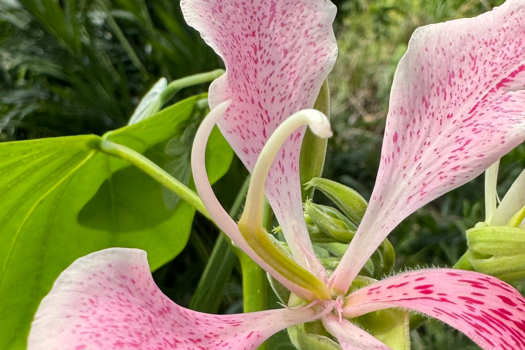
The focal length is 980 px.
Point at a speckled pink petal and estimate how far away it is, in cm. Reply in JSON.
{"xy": [263, 37], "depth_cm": 14.0}
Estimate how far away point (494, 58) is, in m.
0.137
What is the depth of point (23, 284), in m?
0.198
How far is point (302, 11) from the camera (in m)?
0.140
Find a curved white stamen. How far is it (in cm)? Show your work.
Position in the image: (216, 205)
Edges: (200, 124), (297, 296)
Apparent size = √((297 - 200)² + (296 - 124)²) = 197 px
Physical size ≈ 2.7 cm
Distance = focal length · physical size / apparent size = 980 · 2.7 / 197 = 13.4 cm
